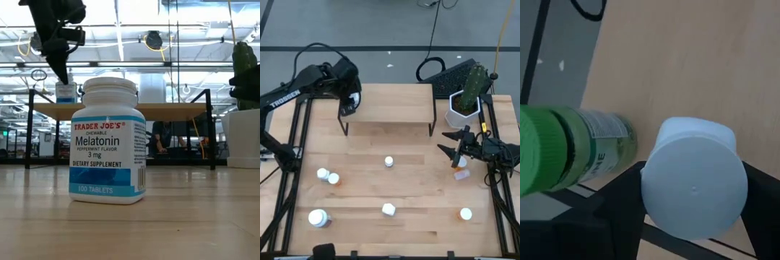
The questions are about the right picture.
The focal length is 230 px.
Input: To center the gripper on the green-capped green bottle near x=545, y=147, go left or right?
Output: left
